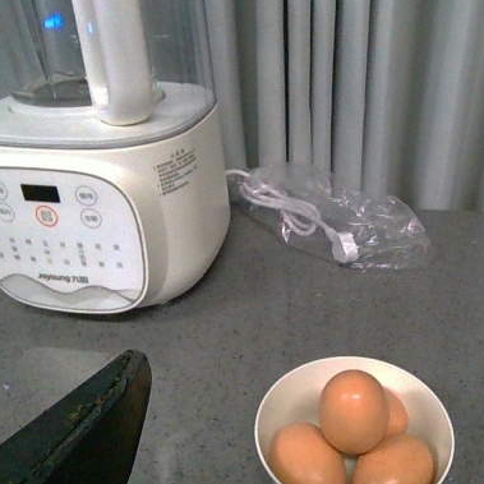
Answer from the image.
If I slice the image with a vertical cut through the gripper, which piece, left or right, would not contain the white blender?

right

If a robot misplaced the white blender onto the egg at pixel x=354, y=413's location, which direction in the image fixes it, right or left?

left

